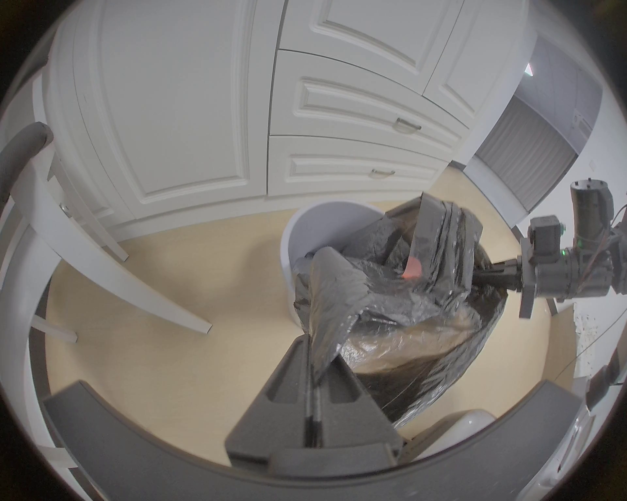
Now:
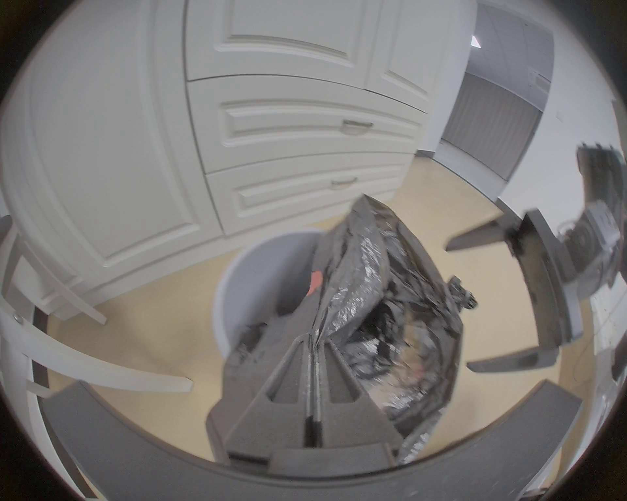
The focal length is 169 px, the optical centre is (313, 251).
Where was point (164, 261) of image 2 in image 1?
[202, 209]
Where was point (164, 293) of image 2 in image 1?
[195, 239]
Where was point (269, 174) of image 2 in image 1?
[323, 150]
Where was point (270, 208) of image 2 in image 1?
[314, 181]
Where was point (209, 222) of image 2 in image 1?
[257, 181]
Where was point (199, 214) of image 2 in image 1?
[251, 170]
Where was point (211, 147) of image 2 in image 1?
[281, 112]
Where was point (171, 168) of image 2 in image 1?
[240, 122]
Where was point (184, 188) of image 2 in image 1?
[246, 143]
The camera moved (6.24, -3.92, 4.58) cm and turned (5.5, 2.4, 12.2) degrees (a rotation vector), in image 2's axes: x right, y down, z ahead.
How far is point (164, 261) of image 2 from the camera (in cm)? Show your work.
In image 1: (202, 209)
Lens distortion: too large to triangulate
Estimated depth: about 37.9 cm
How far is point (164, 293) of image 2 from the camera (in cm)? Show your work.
In image 1: (195, 239)
Lens distortion: too large to triangulate
Estimated depth: about 38.2 cm
